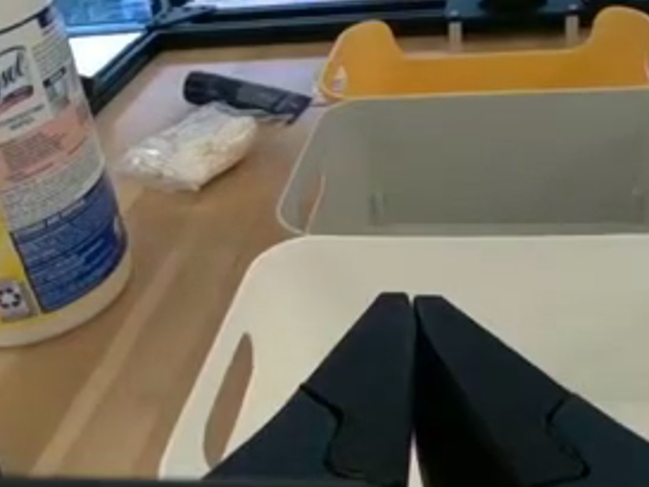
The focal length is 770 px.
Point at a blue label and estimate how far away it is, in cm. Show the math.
Location: (72, 245)
Endpoints: (29, 274), (119, 220)
Size in the image = √((119 - 29)² + (274 - 220)²) = 105 px
Physical size ≈ 5.8 cm
Depth = focal length · physical size / size in the image = 770 · 5.8 / 105 = 42.5 cm
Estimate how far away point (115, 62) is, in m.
0.74
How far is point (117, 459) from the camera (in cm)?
32.9
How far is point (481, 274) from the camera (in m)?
0.29
